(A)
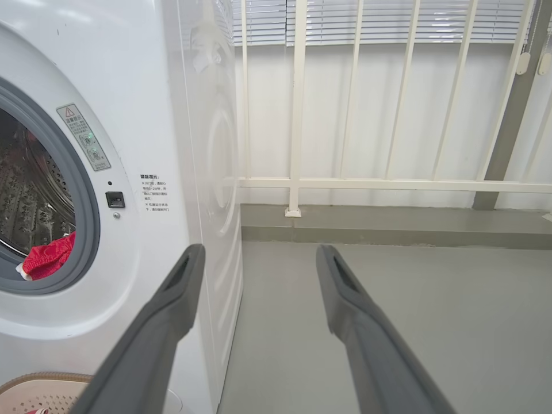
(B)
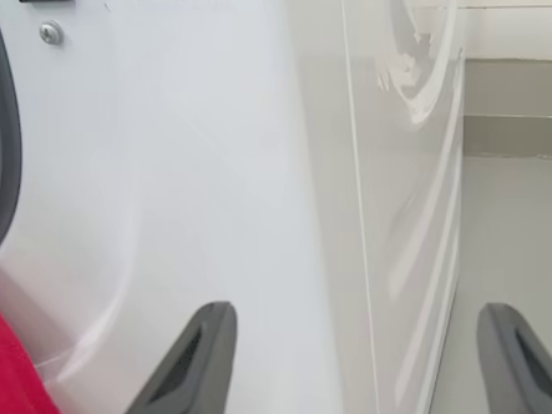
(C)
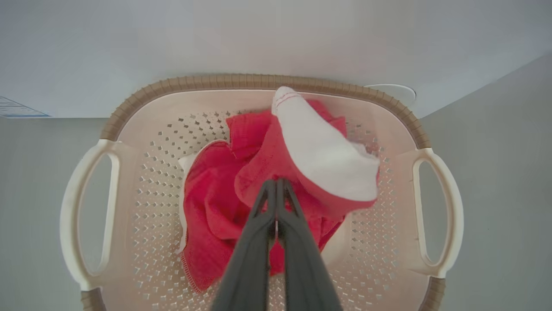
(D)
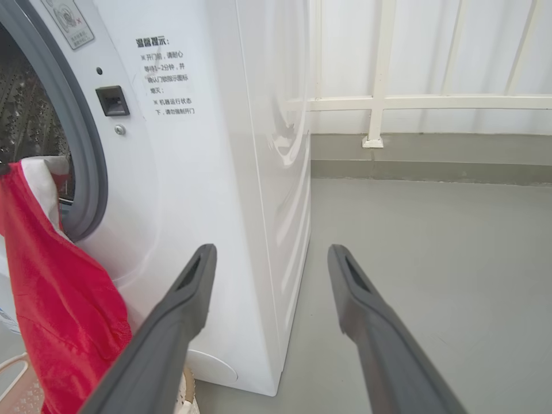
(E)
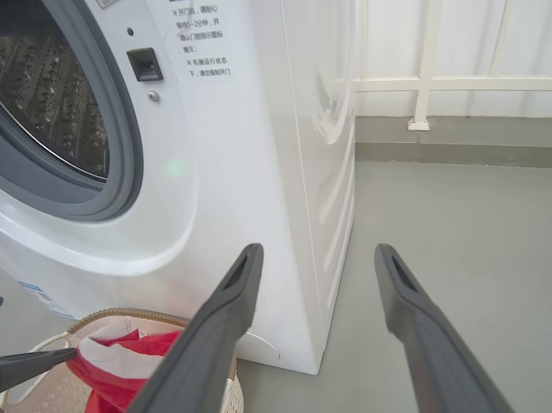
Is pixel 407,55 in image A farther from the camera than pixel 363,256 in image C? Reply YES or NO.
YES

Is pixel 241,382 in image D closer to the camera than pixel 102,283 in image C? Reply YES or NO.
NO

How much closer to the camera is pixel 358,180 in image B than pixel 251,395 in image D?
17.1 centimeters

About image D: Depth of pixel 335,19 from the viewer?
101.4 centimeters

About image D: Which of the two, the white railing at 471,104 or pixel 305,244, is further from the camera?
The white railing at 471,104

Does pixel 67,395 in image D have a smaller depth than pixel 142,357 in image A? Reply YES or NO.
NO

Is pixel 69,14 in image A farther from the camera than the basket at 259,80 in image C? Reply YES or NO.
YES

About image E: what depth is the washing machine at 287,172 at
24.8 centimeters

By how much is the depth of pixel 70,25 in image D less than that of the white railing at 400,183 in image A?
115.4 centimeters

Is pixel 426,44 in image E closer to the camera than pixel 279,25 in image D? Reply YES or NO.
NO

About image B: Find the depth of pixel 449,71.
52.8 centimeters

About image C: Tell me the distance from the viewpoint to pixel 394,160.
21.1 centimeters

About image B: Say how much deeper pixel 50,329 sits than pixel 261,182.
14.4 centimeters

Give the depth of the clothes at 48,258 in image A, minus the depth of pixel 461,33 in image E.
-46.4 centimeters

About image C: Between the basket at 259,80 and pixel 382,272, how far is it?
21.4 centimeters

